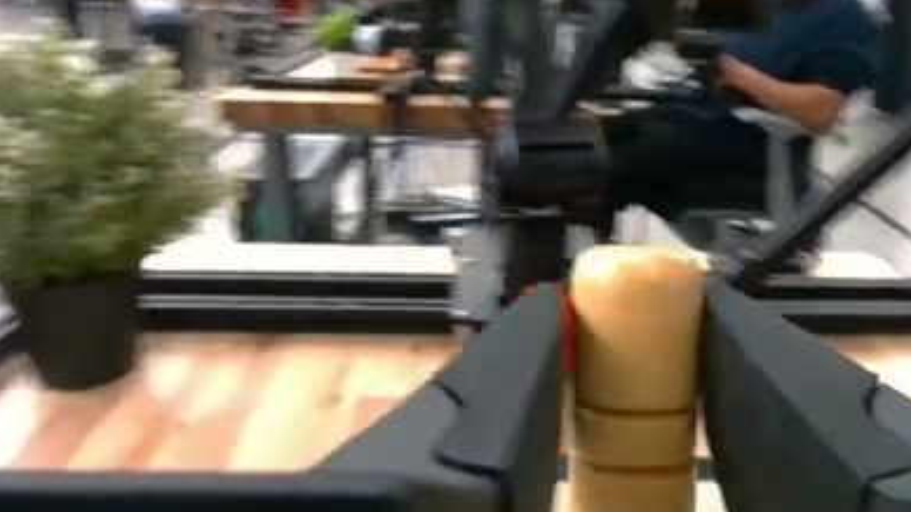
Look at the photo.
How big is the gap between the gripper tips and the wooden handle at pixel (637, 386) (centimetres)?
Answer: approx. 1.5 centimetres
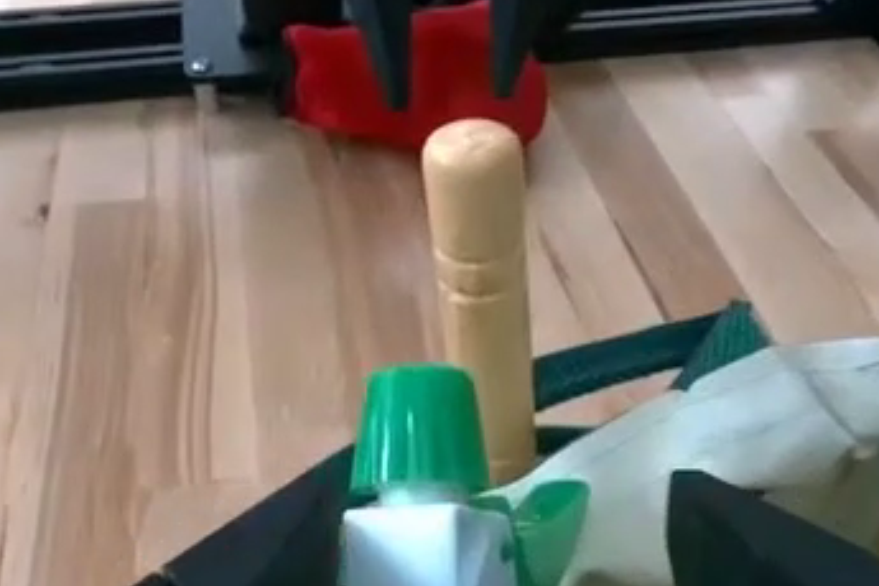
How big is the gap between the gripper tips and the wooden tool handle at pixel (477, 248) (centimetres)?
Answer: approx. 5.3 centimetres
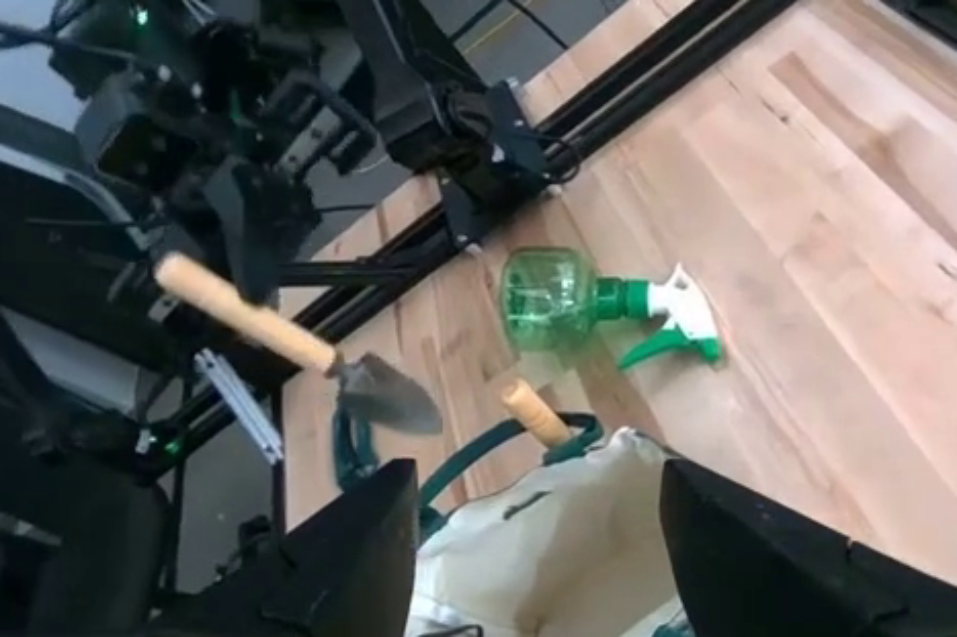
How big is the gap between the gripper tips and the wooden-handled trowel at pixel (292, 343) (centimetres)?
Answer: approx. 25.4 centimetres
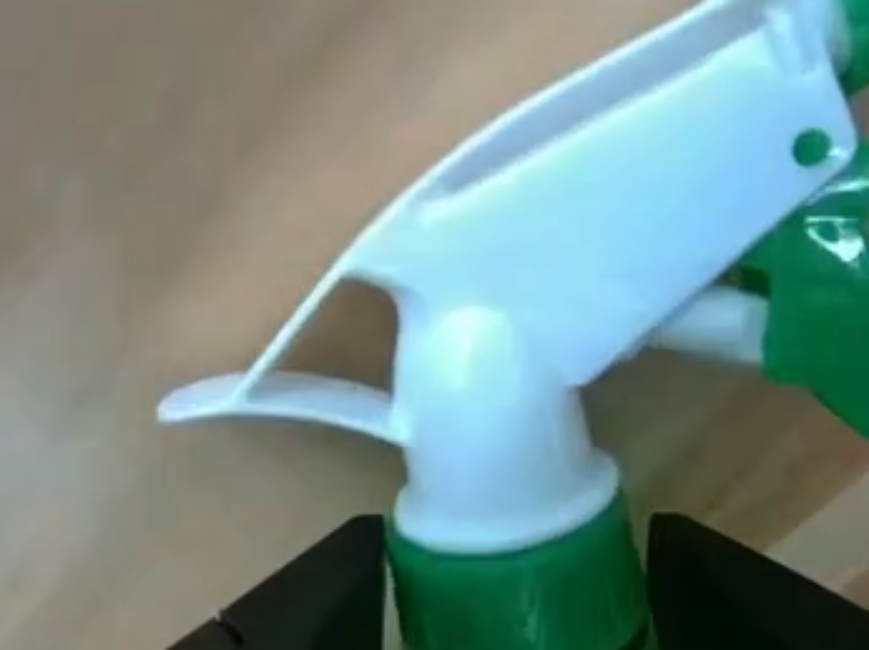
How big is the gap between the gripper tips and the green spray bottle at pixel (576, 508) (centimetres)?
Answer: approx. 2.2 centimetres
